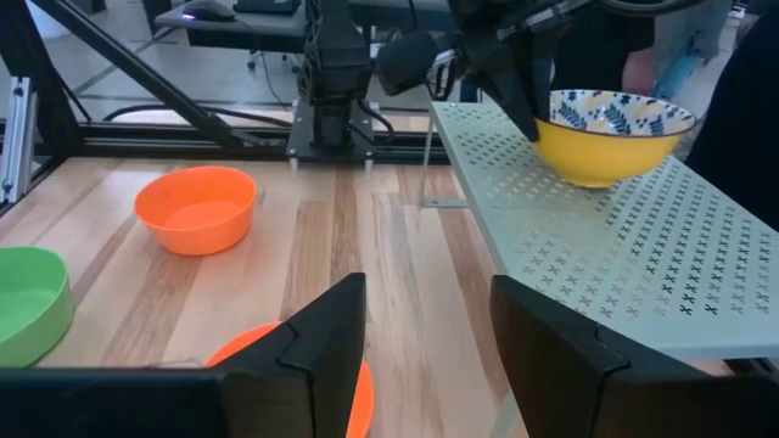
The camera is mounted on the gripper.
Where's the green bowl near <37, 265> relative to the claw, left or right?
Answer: left
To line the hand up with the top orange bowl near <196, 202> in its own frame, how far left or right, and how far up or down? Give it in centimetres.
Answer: left: 24.5 / down: 8.4
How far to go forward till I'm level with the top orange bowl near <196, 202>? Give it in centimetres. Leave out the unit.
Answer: 34.2
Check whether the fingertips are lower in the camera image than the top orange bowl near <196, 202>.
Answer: yes
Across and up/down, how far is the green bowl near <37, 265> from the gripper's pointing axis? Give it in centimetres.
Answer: left: 32.4 / down: 9.9
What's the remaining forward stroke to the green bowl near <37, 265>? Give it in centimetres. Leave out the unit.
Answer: 20.8
